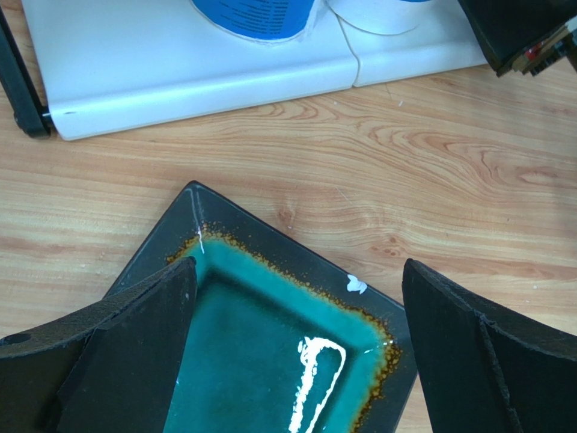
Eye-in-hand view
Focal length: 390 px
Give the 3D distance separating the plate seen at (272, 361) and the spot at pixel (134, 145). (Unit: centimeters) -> 18.3 centimetres
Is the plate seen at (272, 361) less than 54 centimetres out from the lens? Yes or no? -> yes
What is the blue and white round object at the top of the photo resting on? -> It is resting on a white surface.
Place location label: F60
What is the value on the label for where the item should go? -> The label's value is F60.
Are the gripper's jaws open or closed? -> Open
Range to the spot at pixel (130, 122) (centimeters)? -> 27.7 centimetres
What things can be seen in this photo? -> A teal square dish with a dark rim, a white surface, blue and white round objects, a wood-grain tabletop, black gripper fingers and a dark object at the top right
